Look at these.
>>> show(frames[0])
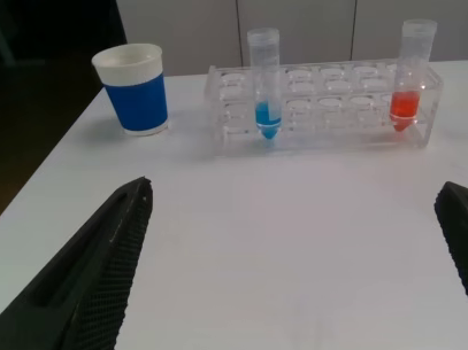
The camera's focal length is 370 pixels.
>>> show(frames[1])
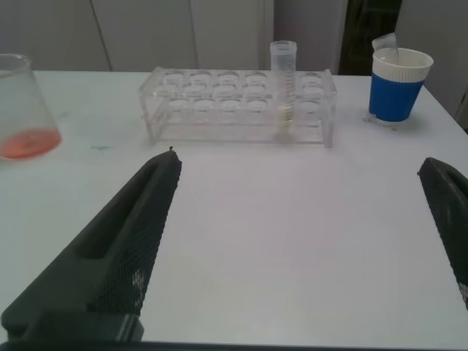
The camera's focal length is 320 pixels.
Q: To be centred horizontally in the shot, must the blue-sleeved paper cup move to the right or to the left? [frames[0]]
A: right
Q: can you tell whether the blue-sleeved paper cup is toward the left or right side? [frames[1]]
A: right
